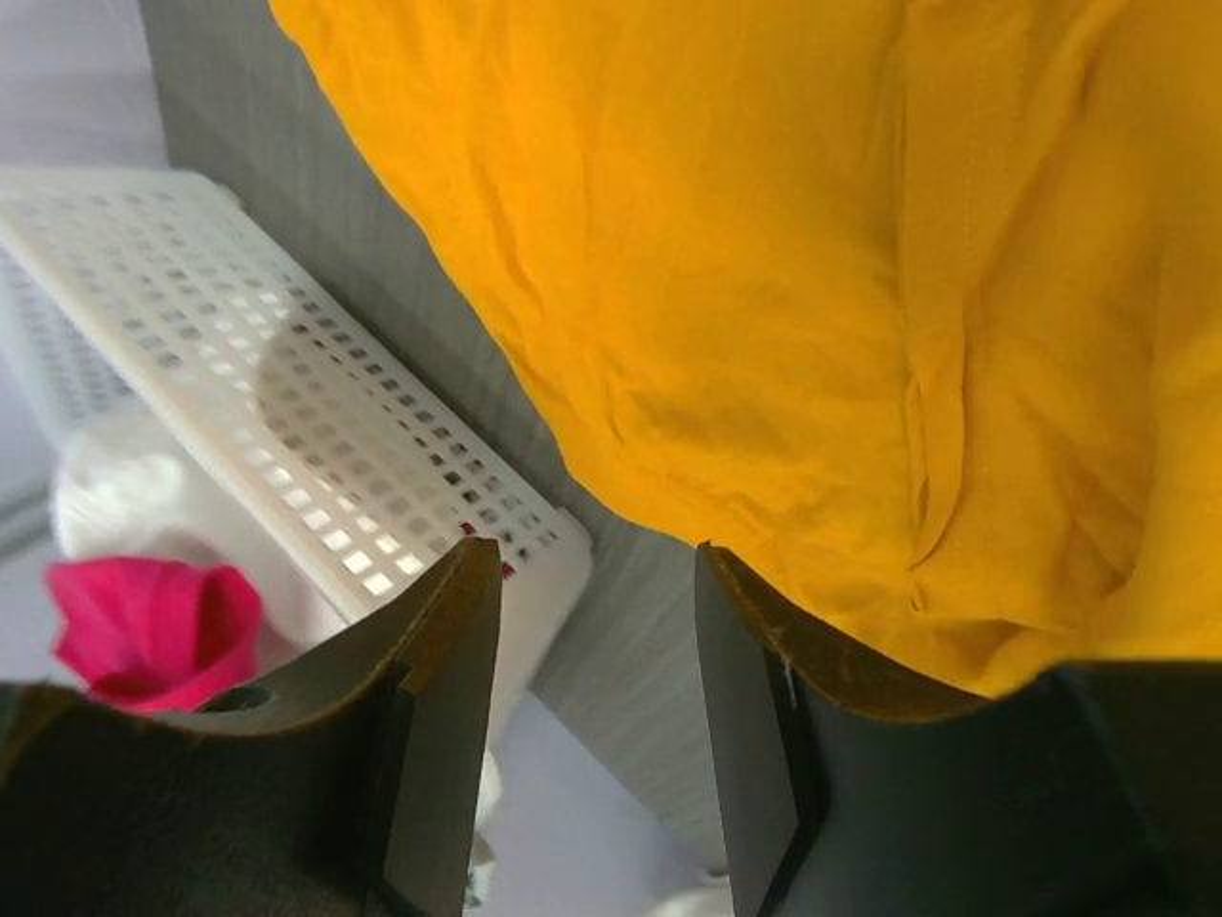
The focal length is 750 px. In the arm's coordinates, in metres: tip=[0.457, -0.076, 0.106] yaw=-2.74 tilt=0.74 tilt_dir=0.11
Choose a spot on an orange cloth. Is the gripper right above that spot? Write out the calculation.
Orange cloth: at (846, 281)
Going straight down, the gripper lands at: (811, 377)
Gap right in the picture ≈ 0.003 m
Gap up in the picture ≈ 0.028 m
Picture right, in the arm's axes = (cos(yaw), sin(yaw)) = (cos(-2.74), sin(-2.74)) = (-0.920, -0.391)
Picture up, in the arm's axes = (-sin(yaw), cos(yaw)) = (0.391, -0.920)
Move = gap right × picture right + gap up × picture up = 0.003 × (-0.920, -0.391) + 0.028 × (0.391, -0.920) = (0.008, -0.027) m
Goal = tip + move = (0.457, -0.076) + (0.008, -0.027) = (0.465, -0.103) m
Length of the move = √(0.008² + (-0.027)²) = 0.028 m
Lined up (within 0.02 m)? 0.028 ≥ 0.02, so no
